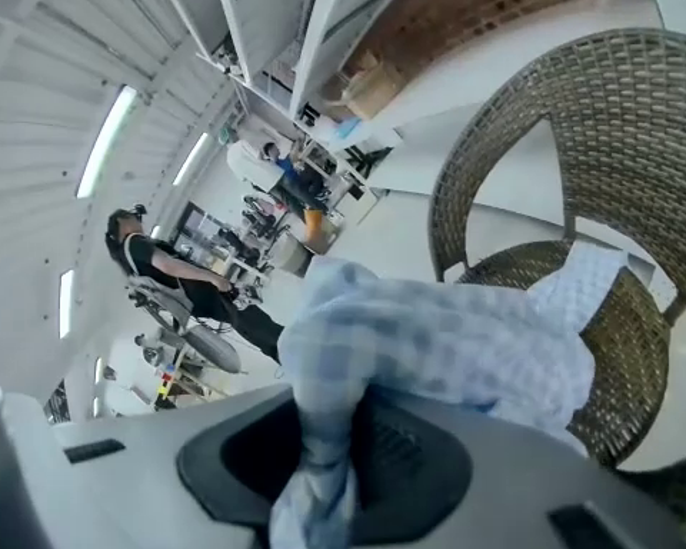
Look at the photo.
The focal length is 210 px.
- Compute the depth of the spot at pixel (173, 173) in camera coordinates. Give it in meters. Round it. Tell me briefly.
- The spot at pixel (173, 173) appears at a camera distance of 3.5 m.
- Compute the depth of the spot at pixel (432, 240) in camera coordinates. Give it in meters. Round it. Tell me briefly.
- The spot at pixel (432, 240) appears at a camera distance of 0.4 m.
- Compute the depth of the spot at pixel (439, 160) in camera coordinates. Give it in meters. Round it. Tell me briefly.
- The spot at pixel (439, 160) appears at a camera distance of 1.1 m.
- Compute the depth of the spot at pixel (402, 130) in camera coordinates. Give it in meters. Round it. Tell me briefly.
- The spot at pixel (402, 130) appears at a camera distance of 1.7 m.
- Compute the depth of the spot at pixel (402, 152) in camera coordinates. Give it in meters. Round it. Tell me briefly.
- The spot at pixel (402, 152) appears at a camera distance of 1.6 m.
